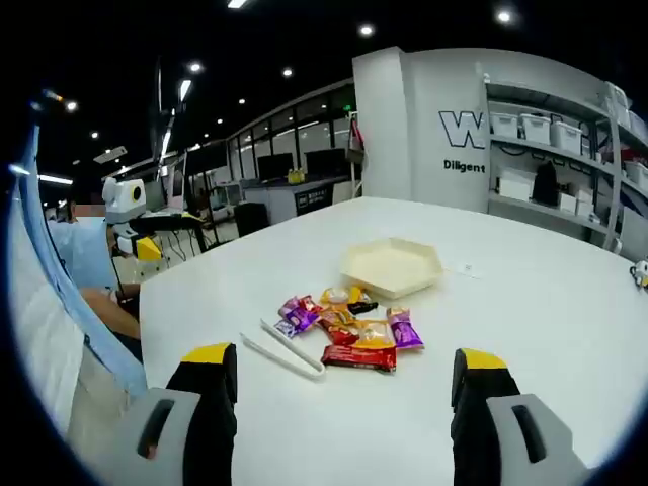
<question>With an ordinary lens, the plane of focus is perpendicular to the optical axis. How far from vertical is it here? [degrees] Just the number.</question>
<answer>22</answer>
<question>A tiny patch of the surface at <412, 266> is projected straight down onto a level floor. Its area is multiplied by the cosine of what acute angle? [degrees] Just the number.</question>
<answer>3</answer>
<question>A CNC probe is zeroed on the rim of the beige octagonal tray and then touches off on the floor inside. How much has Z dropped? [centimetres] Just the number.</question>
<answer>2.6</answer>
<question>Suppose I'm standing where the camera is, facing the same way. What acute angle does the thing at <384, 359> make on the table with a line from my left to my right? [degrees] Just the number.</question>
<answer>17</answer>
